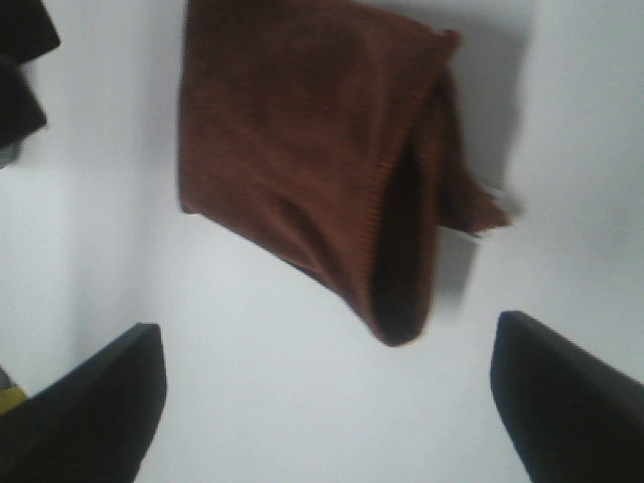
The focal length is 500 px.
Work out how far the point at (x=8, y=266) is from the camera's viewpoint.
1. 0.238 metres 2. 0.059 metres 3. 0.119 metres 4. 0.477 metres
Answer:
4
Is it the point at (x=75, y=461) or the point at (x=167, y=336) that's farther from the camera?
1. the point at (x=75, y=461) 2. the point at (x=167, y=336)
Answer:
2
What's the distance from my viewpoint to the point at (x=41, y=463)?
1. 0.071 metres 2. 0.146 metres
Answer:
1
In this picture, how far from the camera is the point at (x=294, y=223)?
1. 0.882 metres 2. 0.240 metres 3. 0.371 metres 4. 0.572 metres
Answer:
2
Find out if the point at (x=208, y=389) is farther than 0.21 metres from the camera
1. No 2. Yes
Answer:
2
